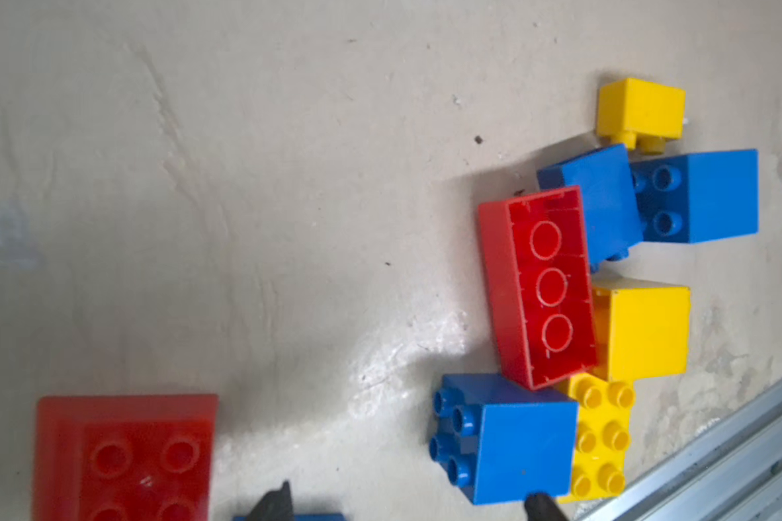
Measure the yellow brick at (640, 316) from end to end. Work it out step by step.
Physical size ≈ 3.4 cm
Opposite edges: (640, 378), (641, 281)
Apparent size = √((641 - 640)² + (378 - 281)²) = 97 px
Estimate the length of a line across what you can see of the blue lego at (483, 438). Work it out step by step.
Physical size ≈ 4.9 cm
Opposite edges: (435, 434), (573, 448)
Apparent size = √((573 - 435)² + (448 - 434)²) = 139 px
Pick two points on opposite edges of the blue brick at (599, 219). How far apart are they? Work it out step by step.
Physical size ≈ 4.1 cm
Opposite edges: (579, 156), (613, 260)
Apparent size = √((613 - 579)² + (260 - 156)²) = 109 px
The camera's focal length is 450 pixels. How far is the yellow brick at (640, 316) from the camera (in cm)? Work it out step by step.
Distance = focal length · physical size / apparent size = 450 · 3.4 / 97 = 15.8 cm
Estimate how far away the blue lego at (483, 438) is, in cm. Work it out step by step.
Distance = focal length · physical size / apparent size = 450 · 4.9 / 139 = 15.9 cm
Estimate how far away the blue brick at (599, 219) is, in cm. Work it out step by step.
Distance = focal length · physical size / apparent size = 450 · 4.1 / 109 = 16.9 cm
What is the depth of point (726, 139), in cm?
21.6
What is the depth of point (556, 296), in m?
0.163
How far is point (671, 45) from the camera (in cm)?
20.0
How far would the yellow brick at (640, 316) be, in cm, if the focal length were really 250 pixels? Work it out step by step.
Distance = focal length · physical size / apparent size = 250 · 3.4 / 97 = 8.8 cm
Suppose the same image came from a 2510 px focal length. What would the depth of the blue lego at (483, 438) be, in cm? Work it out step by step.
Distance = focal length · physical size / apparent size = 2510 · 4.9 / 139 = 88.5 cm
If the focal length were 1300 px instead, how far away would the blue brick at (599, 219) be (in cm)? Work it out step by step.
Distance = focal length · physical size / apparent size = 1300 · 4.1 / 109 = 48.9 cm
